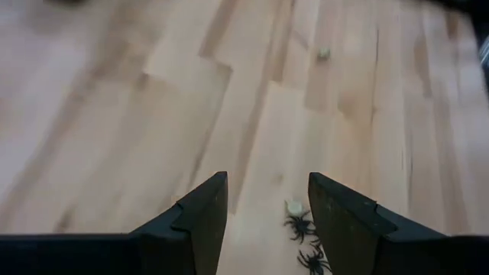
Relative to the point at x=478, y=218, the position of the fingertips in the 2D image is higher.
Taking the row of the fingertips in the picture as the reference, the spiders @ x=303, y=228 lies below it.
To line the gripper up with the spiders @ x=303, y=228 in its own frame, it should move 42 millimetres to the right and 99 millimetres down.
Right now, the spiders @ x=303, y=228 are 140 millimetres from the gripper tips.
